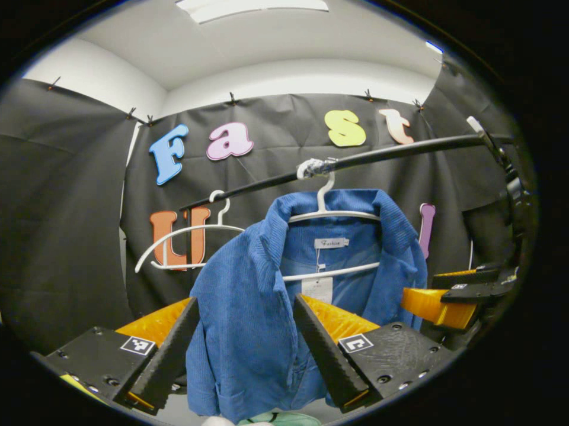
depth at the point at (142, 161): 0.723 m
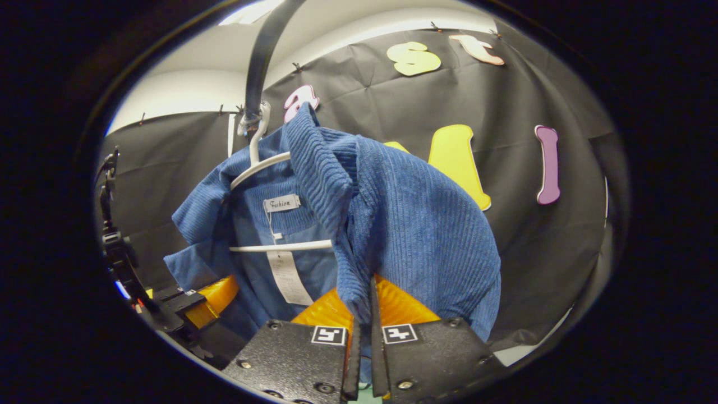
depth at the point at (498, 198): 0.414 m
